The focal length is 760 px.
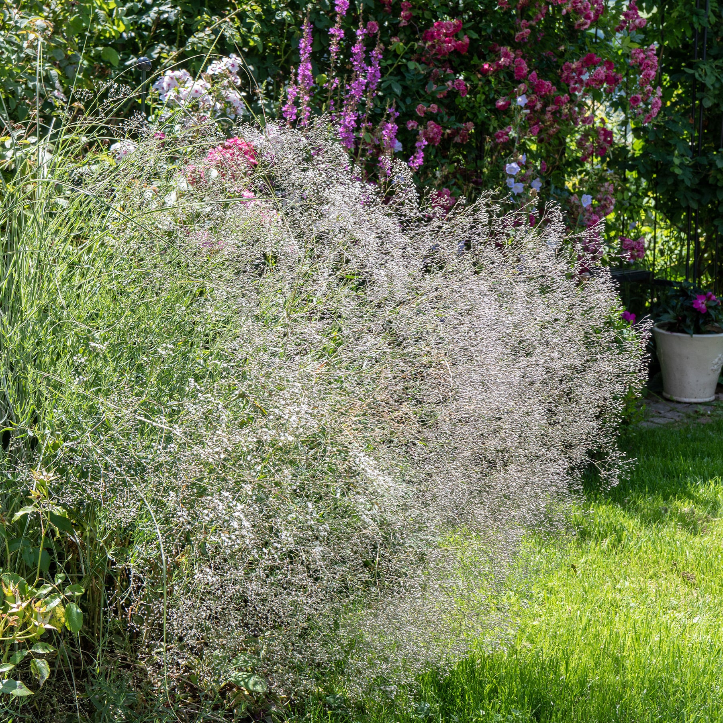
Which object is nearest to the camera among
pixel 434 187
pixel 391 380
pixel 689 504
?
pixel 391 380

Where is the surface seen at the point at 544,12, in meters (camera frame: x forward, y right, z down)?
(4.58, 1.11, -2.11)

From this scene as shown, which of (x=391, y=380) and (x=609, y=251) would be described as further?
(x=609, y=251)

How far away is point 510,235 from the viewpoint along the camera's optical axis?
367 centimetres

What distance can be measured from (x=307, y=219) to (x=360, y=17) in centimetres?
218

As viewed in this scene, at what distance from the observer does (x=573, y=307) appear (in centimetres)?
316

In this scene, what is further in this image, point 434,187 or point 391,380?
point 434,187

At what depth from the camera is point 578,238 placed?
4395mm

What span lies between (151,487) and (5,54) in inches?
96.6

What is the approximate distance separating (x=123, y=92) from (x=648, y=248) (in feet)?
15.9

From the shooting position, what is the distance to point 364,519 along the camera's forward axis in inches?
64.7

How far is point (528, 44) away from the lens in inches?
183

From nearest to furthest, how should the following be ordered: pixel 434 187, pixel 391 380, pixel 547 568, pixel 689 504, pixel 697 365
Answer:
pixel 391 380, pixel 547 568, pixel 689 504, pixel 434 187, pixel 697 365

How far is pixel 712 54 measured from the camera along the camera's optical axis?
5691mm

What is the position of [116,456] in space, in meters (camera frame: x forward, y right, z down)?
(1.63, -0.53, 0.20)

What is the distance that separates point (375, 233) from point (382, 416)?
816 mm

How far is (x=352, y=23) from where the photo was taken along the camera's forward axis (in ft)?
14.3

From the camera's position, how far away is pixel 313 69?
4.00 metres

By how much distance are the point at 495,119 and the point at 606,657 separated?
3.21m

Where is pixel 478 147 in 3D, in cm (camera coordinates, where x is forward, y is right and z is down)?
(456, 71, -129)

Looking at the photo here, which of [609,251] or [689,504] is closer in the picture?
[689,504]

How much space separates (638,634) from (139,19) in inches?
148

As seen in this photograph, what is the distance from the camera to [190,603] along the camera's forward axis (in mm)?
1538
